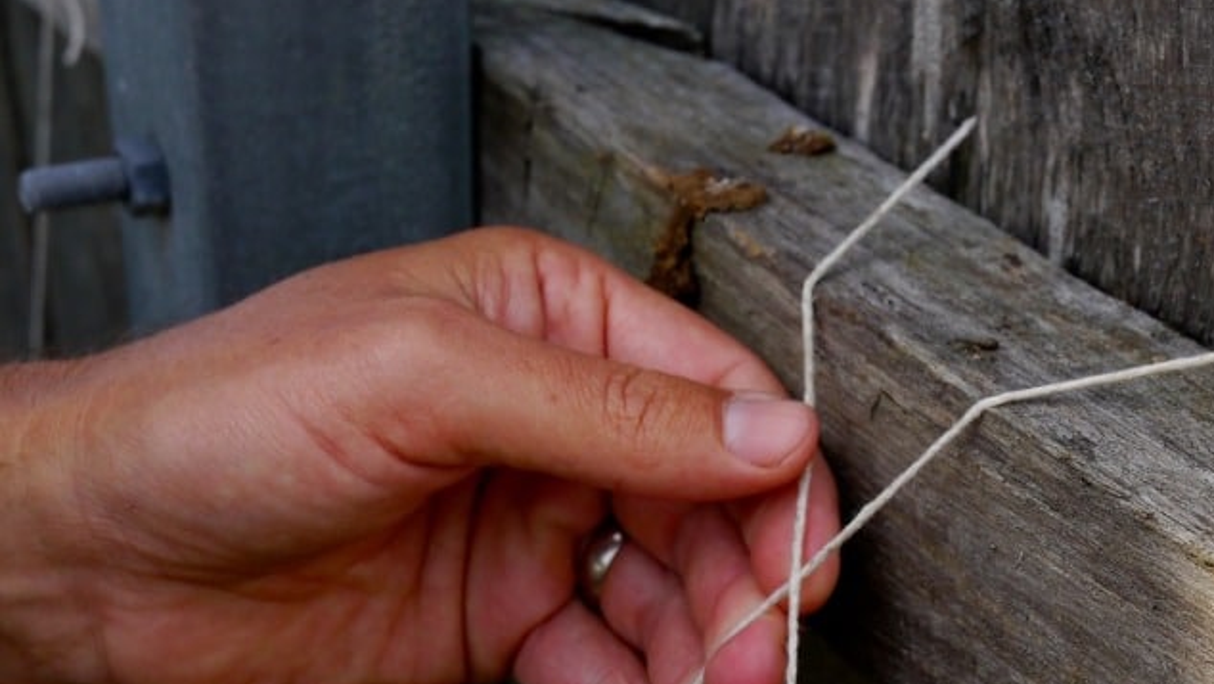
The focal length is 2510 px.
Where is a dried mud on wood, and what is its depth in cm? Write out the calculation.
Pixel: (686, 219)
Endpoints: (661, 292), (715, 173)
Apparent size = sqrt((715 - 661)^2 + (292 - 173)^2) = 131 px
Physical size: about 2.7 cm
Distance from the camera = focal length * physical size / apparent size = 2510 * 2.7 / 131 = 51.7 cm
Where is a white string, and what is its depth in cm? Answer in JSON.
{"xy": [977, 416], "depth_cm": 42.5}
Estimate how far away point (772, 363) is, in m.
0.488
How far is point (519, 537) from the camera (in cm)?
55.5
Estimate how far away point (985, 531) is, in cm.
42.6
